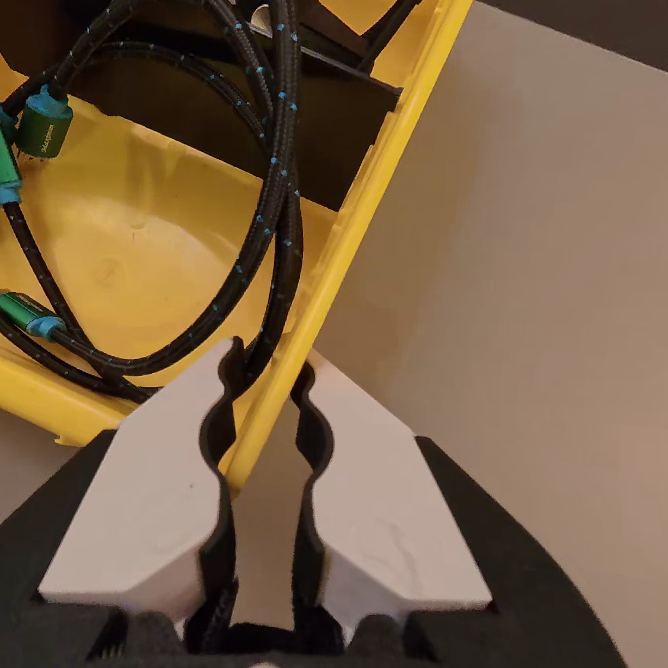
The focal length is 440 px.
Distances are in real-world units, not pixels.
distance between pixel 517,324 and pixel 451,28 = 0.138m
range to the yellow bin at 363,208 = 0.126m
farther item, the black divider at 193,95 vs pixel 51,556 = The black divider at 193,95
